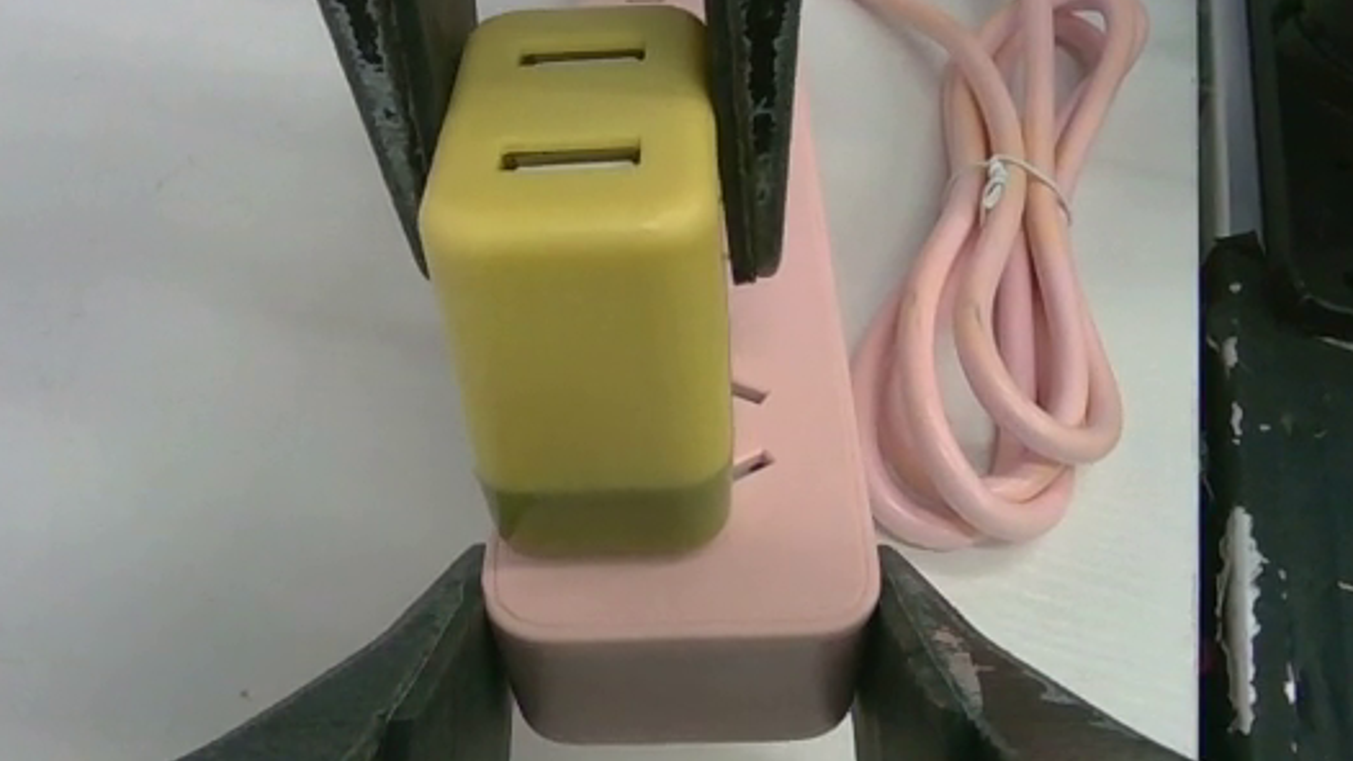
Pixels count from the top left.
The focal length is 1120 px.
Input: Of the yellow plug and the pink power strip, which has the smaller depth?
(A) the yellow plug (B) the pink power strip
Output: A
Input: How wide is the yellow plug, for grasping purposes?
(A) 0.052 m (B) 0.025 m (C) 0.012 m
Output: B
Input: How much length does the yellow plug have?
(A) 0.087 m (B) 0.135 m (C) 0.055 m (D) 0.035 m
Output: C
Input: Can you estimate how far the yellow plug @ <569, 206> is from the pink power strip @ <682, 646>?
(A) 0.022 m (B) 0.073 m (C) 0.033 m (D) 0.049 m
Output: D
